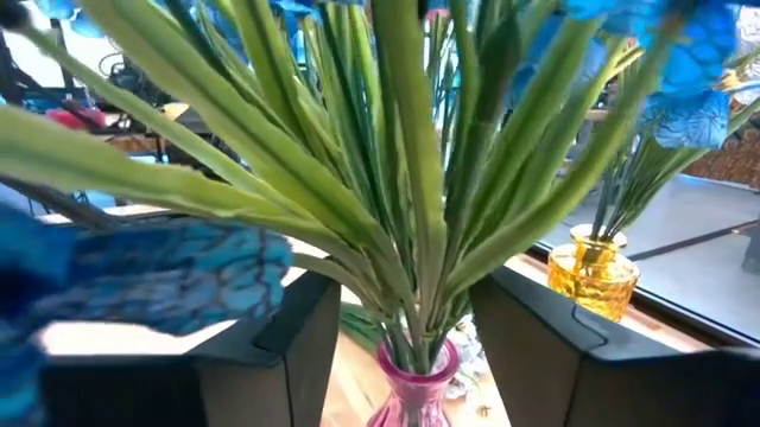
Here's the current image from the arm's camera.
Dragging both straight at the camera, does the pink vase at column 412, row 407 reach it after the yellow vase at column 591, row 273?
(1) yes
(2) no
2
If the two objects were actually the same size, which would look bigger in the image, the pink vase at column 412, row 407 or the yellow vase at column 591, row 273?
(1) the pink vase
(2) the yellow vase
1
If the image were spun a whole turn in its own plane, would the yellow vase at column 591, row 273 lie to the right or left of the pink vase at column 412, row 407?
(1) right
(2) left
1
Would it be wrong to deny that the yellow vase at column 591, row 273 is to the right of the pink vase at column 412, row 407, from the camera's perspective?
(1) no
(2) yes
2
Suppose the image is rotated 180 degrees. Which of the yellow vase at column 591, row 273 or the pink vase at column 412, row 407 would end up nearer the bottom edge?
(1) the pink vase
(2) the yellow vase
2
